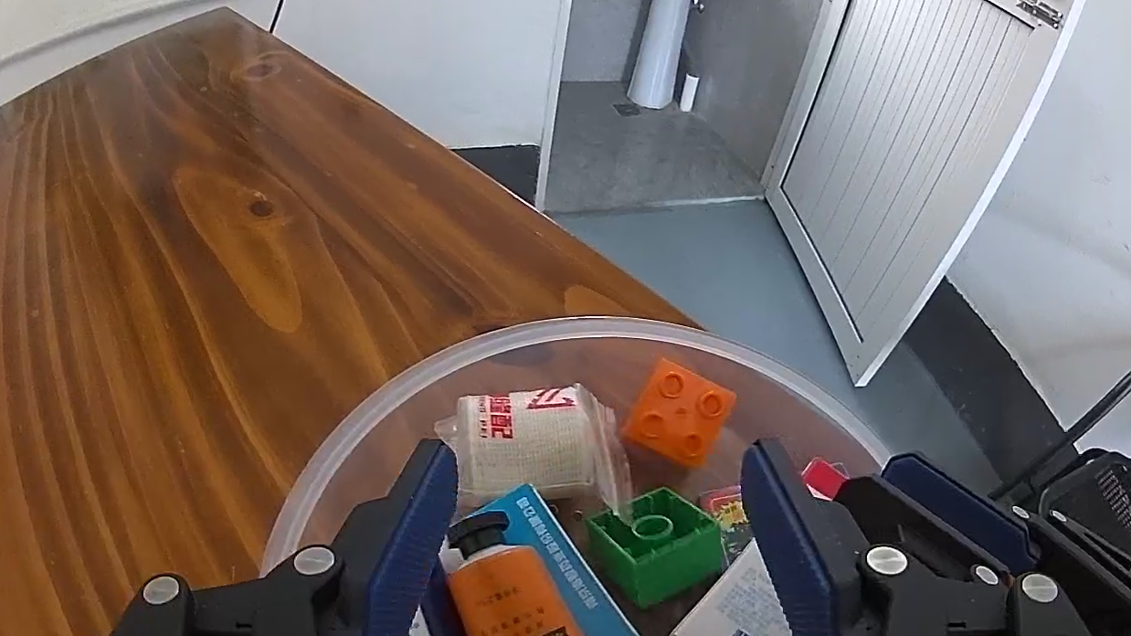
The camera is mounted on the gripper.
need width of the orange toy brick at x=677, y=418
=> 3.1 cm or so.
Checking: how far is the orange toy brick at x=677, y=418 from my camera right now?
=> Roughly 19.2 cm from the viewpoint.
